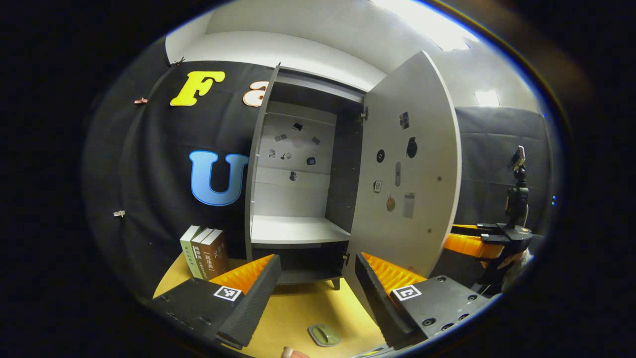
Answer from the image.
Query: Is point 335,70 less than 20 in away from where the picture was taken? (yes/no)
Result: No.
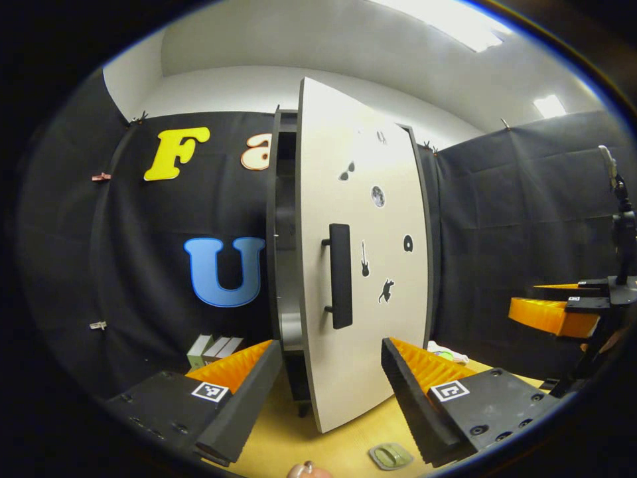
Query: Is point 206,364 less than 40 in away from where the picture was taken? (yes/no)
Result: Yes.
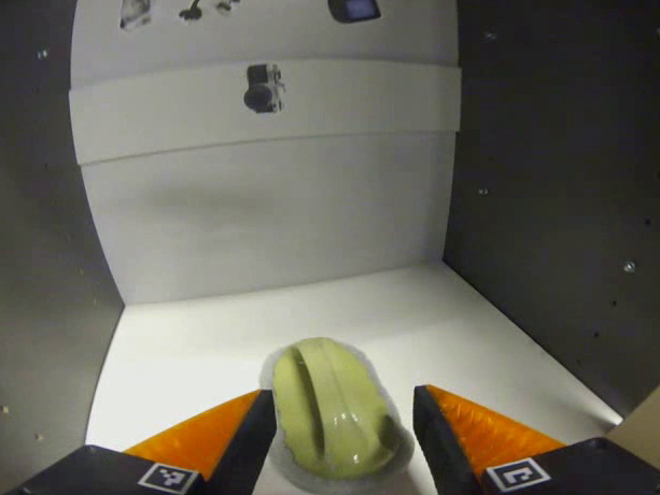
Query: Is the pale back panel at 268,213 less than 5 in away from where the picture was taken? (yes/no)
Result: No.
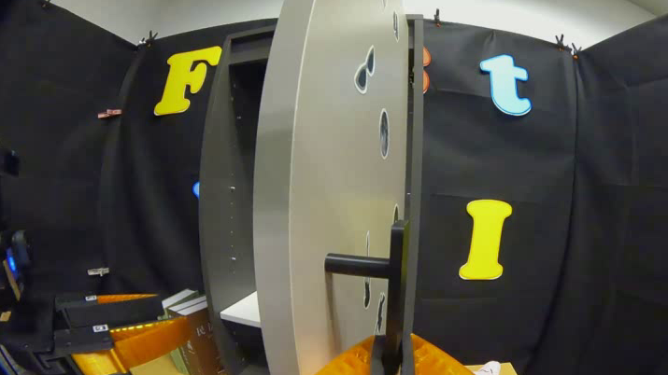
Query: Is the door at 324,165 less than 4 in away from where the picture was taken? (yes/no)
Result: No.
